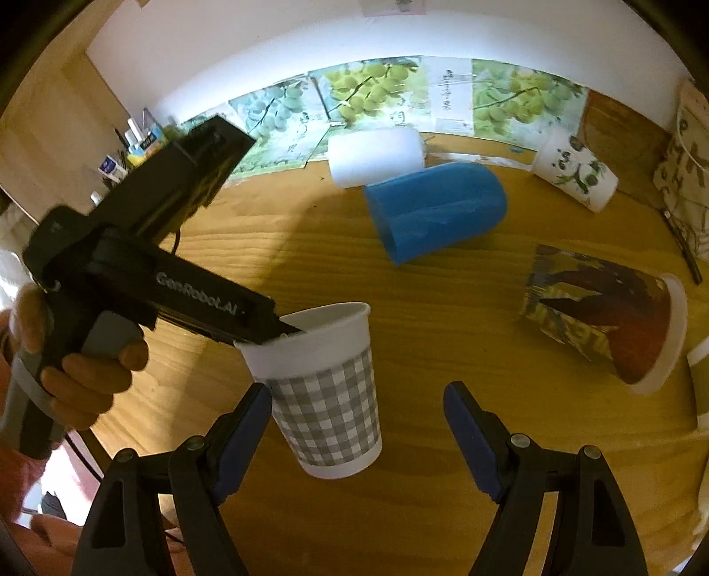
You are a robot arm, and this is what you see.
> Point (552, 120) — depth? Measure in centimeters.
The depth is 22.8 centimeters.
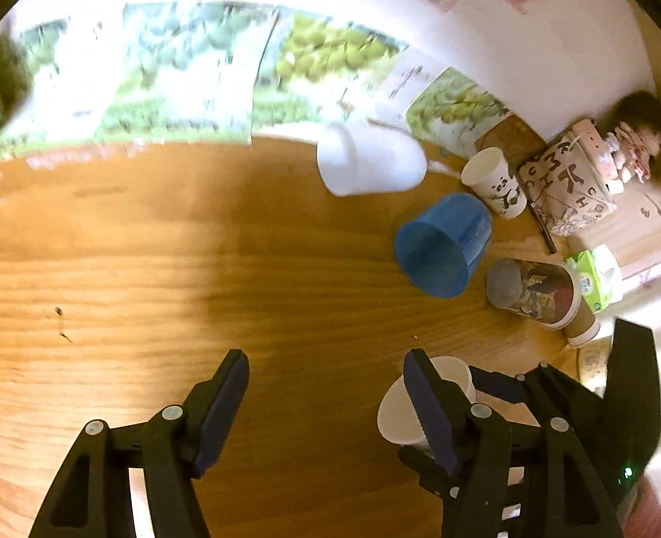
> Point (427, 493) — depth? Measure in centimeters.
The depth is 18.5 centimeters.
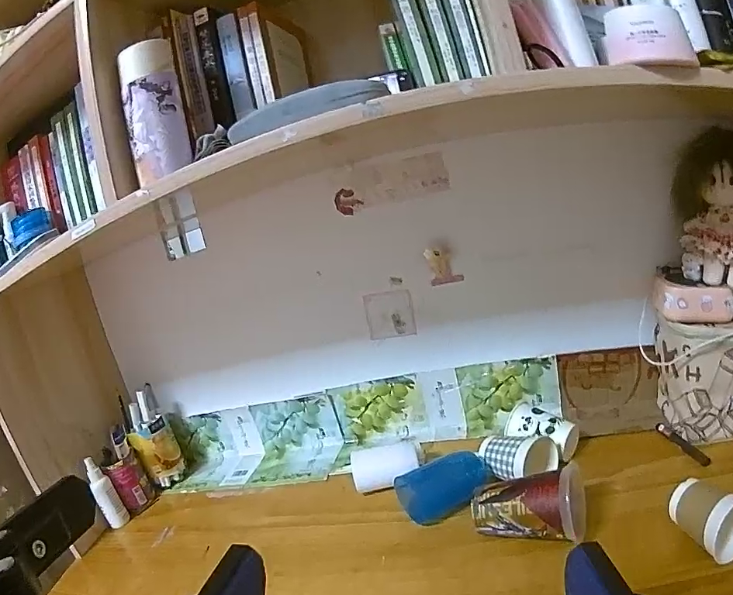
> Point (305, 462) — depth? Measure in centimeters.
The depth is 77.0 centimeters.
